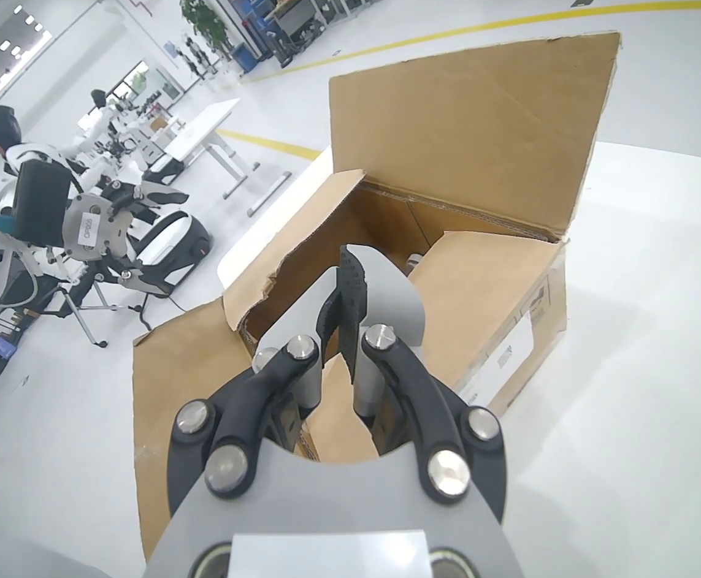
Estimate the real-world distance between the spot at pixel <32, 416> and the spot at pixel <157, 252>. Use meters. 2.01 meters
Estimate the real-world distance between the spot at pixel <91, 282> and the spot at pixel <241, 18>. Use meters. 5.07 meters
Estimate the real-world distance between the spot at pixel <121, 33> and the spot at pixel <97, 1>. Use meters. 0.56 meters
